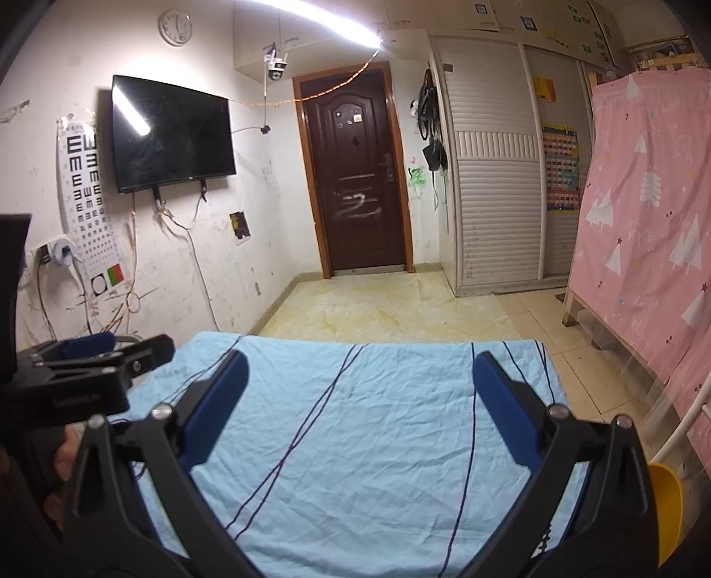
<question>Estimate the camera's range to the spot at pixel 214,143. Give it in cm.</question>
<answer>133 centimetres</answer>
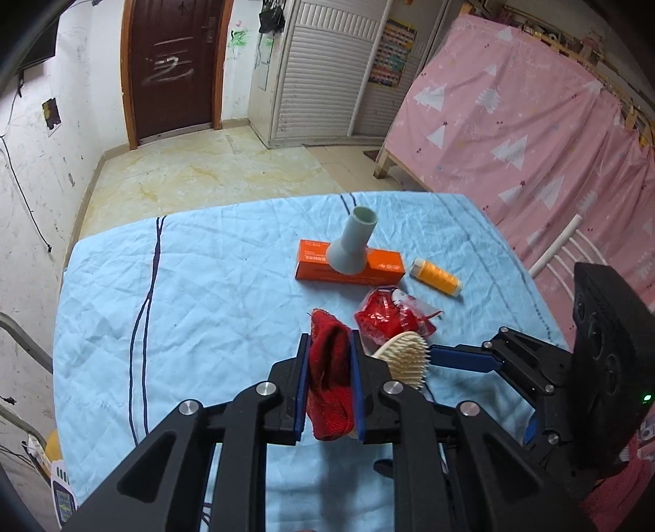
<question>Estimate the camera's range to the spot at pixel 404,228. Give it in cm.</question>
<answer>28 centimetres</answer>
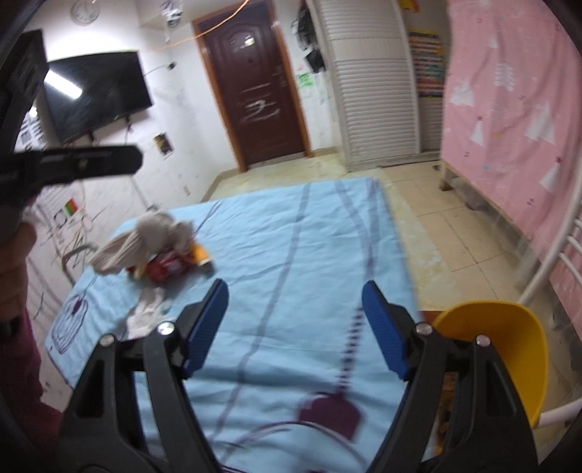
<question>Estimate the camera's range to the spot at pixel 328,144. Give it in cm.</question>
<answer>249 centimetres</answer>
